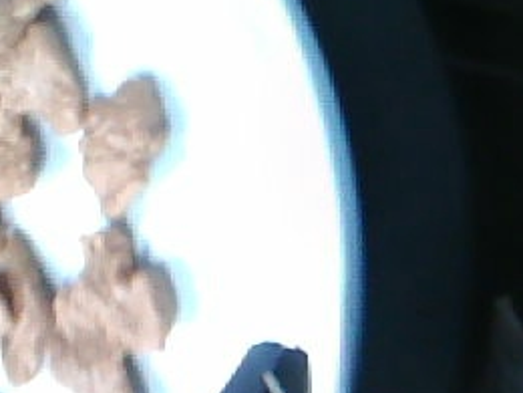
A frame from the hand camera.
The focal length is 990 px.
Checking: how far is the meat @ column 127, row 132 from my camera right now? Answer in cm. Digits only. 17.0
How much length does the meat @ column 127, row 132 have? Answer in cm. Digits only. 2.3
